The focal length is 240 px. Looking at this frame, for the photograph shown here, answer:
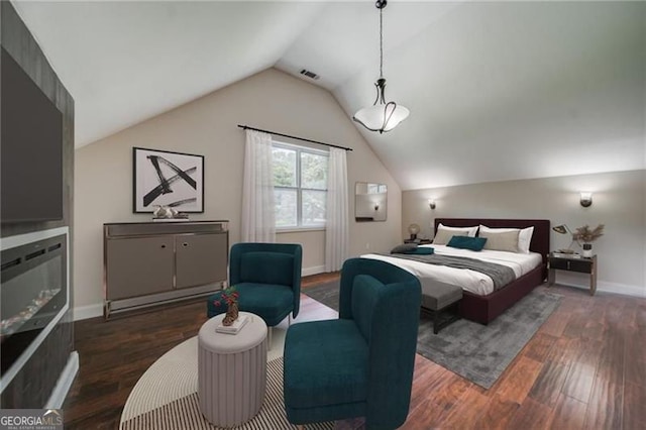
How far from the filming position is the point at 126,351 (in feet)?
6.78

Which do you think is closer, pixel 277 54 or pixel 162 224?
pixel 162 224

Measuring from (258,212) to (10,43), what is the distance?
2935 millimetres

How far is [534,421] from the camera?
1.40 metres

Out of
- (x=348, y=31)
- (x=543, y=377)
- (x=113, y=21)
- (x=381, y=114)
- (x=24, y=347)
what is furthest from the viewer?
(x=348, y=31)

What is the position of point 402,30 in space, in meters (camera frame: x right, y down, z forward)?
(1.06, -2.47, 3.25)

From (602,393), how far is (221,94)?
4.94 metres

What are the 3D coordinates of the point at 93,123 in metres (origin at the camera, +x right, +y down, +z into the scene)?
(-2.23, -0.89, 2.36)

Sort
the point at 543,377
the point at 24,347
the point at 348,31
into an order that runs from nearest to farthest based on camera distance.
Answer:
1. the point at 24,347
2. the point at 543,377
3. the point at 348,31

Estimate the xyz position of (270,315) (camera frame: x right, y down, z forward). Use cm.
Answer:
(-45, 86, 207)

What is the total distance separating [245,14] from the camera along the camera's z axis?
6.75 feet

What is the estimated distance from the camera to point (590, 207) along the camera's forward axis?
380 cm

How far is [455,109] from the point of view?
392 centimetres

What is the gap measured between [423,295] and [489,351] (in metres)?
0.66

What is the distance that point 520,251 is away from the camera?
4055mm

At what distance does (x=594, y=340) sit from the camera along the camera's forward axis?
2.27 m

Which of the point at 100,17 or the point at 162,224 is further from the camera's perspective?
the point at 162,224

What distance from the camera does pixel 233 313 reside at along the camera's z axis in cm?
153

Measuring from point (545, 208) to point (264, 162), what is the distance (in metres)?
4.88

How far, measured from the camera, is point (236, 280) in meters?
2.59

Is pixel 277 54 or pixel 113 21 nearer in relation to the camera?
pixel 113 21

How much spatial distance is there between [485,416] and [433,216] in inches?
187

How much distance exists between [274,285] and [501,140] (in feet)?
14.0
